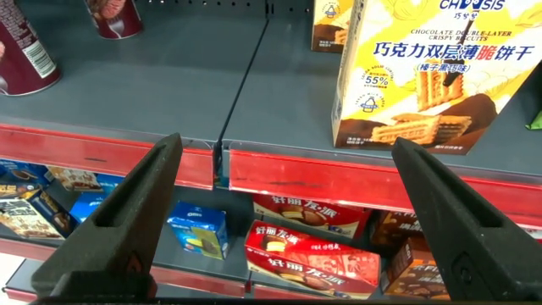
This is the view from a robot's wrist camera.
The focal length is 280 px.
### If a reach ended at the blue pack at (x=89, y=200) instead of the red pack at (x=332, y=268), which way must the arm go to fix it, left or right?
Right

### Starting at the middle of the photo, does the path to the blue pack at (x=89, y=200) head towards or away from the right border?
Away from

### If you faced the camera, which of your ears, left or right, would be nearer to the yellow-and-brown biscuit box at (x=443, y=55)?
Left

